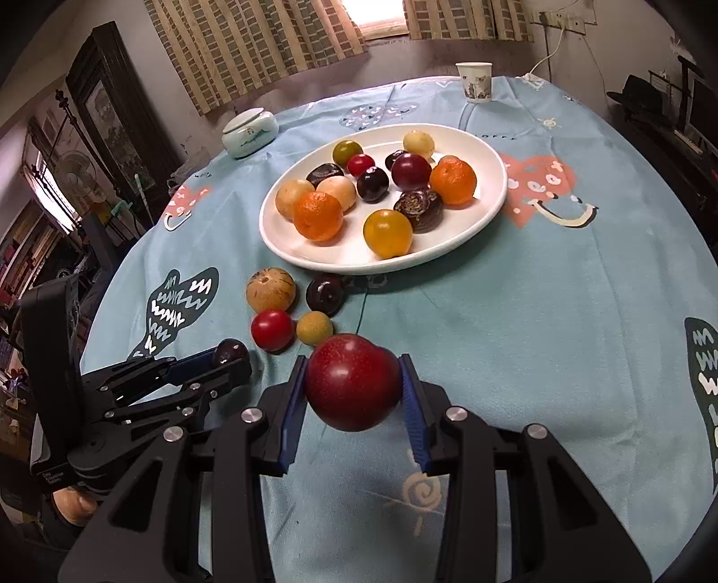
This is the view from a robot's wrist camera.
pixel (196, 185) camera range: 0.519 metres
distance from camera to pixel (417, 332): 0.186 metres
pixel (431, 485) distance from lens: 0.123 metres
